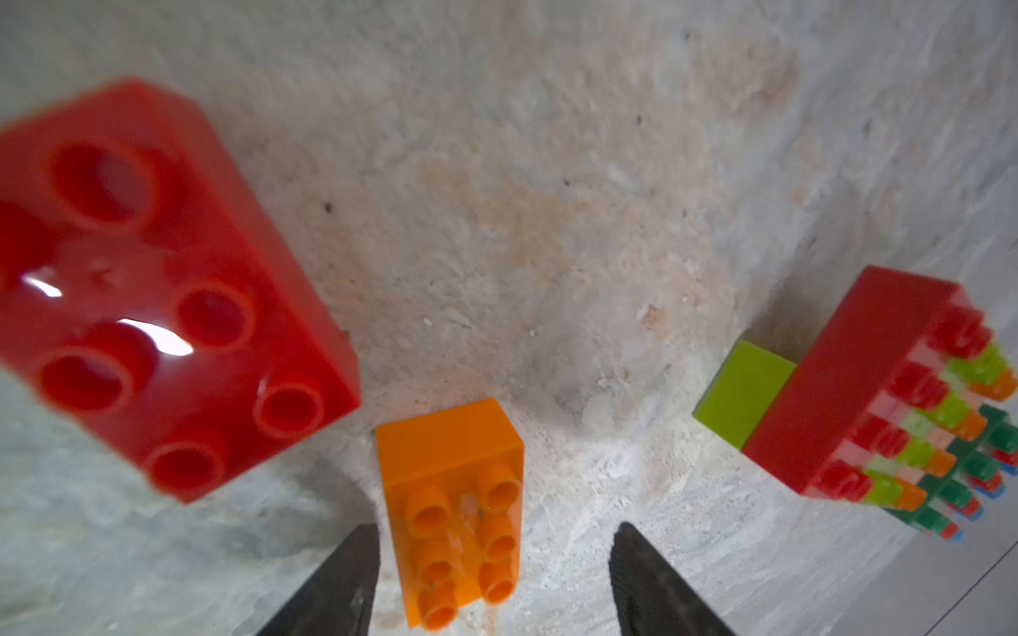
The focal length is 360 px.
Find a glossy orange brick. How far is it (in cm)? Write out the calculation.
Location: (450, 456)
Edge pixels: (391, 527), (521, 504)
Size in the image = sqrt((521 - 391)^2 + (527 - 504)^2) = 132 px
Real size: about 2.8 cm
Depth = focal length * real size / size in the image = 360 * 2.8 / 132 = 7.6 cm
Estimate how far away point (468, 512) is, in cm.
7.8
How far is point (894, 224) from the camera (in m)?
0.126
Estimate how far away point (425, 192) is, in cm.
6.7
